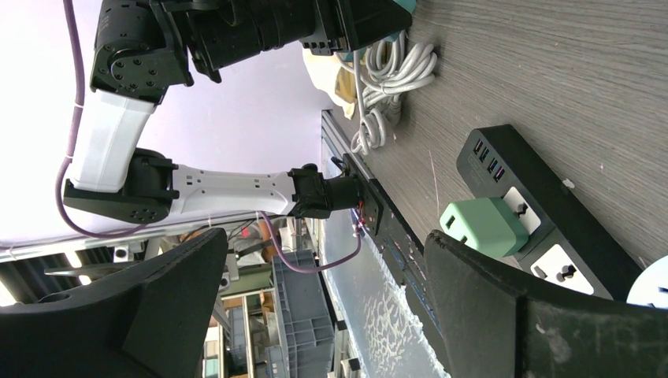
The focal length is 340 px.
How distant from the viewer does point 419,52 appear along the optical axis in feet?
1.155

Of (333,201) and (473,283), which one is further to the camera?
(333,201)

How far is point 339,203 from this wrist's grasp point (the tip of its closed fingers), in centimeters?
48.7

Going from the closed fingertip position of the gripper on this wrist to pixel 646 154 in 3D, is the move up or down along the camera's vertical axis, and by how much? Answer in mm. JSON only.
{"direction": "up", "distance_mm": 39}

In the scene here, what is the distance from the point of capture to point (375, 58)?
446 millimetres

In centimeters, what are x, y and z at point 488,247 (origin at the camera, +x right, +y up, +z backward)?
(10.5, -3.6, -22.6)

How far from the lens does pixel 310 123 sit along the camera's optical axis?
2.959 feet

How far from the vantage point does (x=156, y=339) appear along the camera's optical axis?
9.0cm

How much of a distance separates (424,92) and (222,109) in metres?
0.563

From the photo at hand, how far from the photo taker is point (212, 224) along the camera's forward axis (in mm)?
912

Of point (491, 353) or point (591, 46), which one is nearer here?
point (491, 353)

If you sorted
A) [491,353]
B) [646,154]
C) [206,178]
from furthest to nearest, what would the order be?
[206,178] > [646,154] > [491,353]

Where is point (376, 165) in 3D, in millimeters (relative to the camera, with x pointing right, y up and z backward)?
(79, 47, -583)

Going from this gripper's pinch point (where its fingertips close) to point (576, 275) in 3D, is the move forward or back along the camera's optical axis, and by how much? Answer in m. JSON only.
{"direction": "forward", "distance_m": 0.055}

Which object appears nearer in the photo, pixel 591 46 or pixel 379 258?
pixel 591 46

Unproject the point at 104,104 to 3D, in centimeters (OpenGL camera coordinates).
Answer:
(-20.7, 8.2, -31.0)

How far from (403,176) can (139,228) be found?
0.661 meters

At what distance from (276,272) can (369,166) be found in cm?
85.8

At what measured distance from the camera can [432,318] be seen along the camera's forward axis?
1.478 feet

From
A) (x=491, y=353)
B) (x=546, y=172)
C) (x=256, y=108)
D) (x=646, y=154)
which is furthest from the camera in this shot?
(x=256, y=108)

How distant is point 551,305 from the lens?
0.065 meters

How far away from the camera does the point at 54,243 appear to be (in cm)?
89.3

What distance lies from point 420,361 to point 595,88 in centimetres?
43.3

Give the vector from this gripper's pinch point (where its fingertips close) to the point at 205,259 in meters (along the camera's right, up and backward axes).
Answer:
(-0.042, -0.006, 0.025)

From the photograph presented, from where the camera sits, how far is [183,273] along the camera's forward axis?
0.105 m

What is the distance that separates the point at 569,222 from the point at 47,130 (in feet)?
3.096

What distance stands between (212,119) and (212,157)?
0.344 ft
